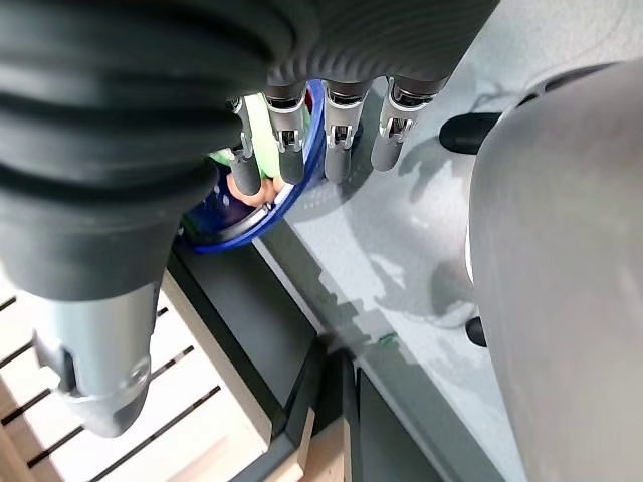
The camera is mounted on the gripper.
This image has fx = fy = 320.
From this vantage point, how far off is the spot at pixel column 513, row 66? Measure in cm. approx. 52.0 cm
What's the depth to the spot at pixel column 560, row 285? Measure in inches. approx. 4.9 in
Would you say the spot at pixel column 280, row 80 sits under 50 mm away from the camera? no
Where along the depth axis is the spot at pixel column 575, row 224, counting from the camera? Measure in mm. approx. 116 mm
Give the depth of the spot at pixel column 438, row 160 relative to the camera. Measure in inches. approx. 23.6 in
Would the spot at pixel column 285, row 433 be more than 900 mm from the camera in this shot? no
